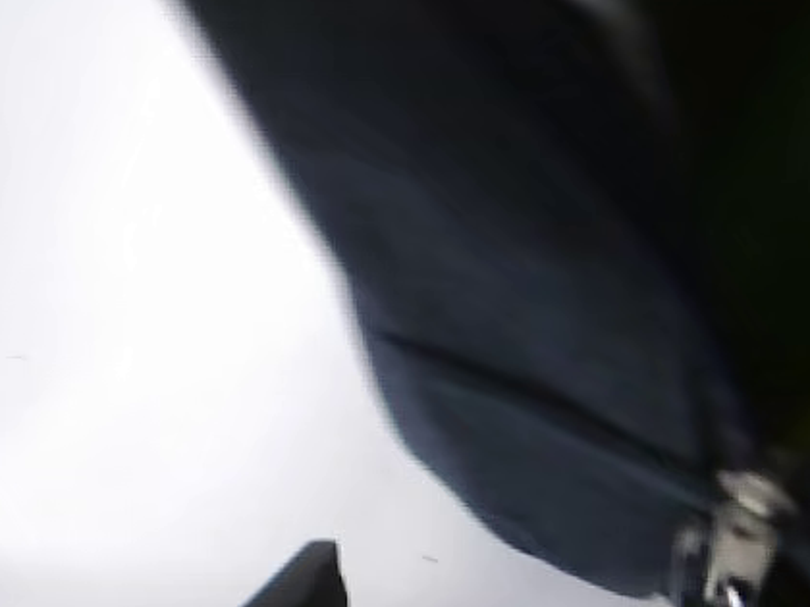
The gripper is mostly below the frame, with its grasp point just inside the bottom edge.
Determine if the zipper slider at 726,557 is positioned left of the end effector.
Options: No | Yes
No
